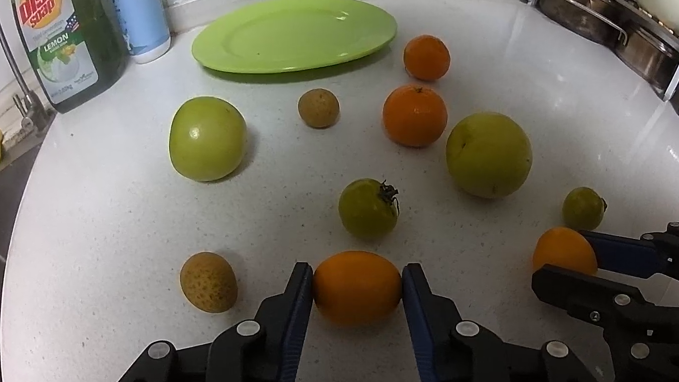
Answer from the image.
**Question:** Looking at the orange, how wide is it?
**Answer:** 3.3 cm

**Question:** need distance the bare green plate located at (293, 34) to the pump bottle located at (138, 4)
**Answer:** 19.4 cm

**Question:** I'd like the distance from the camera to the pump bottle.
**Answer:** 22.9 cm

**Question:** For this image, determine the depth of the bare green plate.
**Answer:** 30.0 cm

